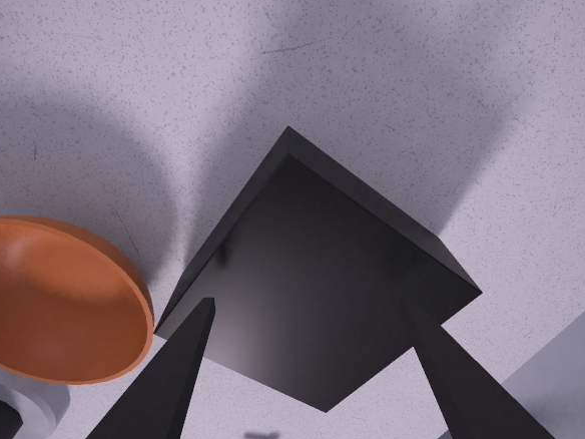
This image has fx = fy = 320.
| the bowl at (55,301)/the box at (314,278) farther from lens | The bowl |
| measured depth of the surface at (543,23) | 13.1 cm |
| measured depth of the surface at (21,277) | 18.3 cm |
| deeper object, the surface at (229,65) vs the surface at (492,374) | The surface at (492,374) |
| depth difference (the surface at (530,258) farther than the surface at (150,172)) | 2.6 cm |
| the bowl at (55,301) distance from the box at (314,278) | 16.7 cm |
| the surface at (556,340) z distance from camera | 117.1 cm |
| distance between the surface at (556,340) and the surface at (150,172) | 151.9 cm |
